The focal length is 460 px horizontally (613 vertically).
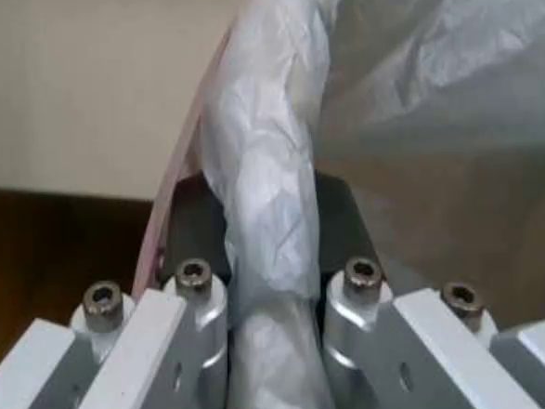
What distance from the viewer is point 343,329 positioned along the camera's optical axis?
0.320ft

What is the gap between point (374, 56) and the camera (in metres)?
0.159

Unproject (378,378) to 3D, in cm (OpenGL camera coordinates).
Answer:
(2.0, -2.5, -9.4)

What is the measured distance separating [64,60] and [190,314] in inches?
9.86

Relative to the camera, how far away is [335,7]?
0.450 ft

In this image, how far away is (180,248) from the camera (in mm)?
107

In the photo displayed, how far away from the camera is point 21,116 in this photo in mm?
303

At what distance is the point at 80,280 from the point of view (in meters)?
0.594

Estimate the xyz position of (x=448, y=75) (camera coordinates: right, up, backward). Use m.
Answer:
(0.060, 0.034, -0.164)

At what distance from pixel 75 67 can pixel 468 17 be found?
0.240 meters

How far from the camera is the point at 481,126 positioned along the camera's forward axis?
0.566 feet

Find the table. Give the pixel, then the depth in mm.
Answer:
(43, 59), 287 mm

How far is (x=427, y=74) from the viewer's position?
0.539 ft

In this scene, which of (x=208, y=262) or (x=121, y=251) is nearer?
(x=208, y=262)

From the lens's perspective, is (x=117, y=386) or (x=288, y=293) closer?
(x=117, y=386)

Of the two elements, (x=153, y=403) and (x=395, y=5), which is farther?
(x=395, y=5)

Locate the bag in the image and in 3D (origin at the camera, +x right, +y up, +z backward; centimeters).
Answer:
[472,13], at (6.5, 4.7, -15.6)

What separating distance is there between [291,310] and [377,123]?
89 millimetres
